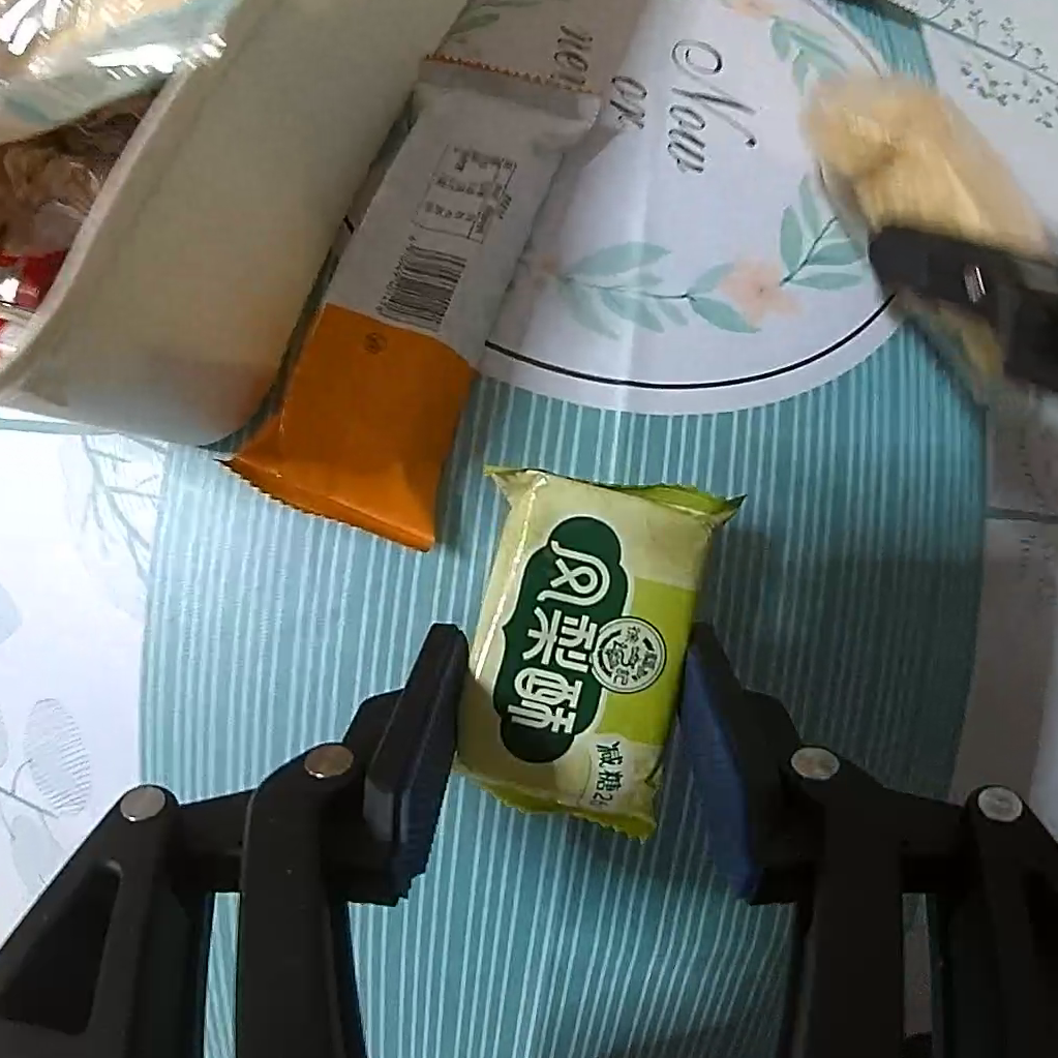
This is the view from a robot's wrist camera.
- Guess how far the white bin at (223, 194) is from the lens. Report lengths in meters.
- Approximately 0.084 m
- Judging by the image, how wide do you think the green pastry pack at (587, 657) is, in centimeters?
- Approximately 3.4 cm
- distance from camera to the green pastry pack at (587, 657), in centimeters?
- Approximately 10.0 cm
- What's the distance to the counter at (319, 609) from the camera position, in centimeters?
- Approximately 13.7 cm
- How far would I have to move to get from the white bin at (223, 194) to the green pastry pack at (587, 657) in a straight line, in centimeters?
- Approximately 9.6 cm
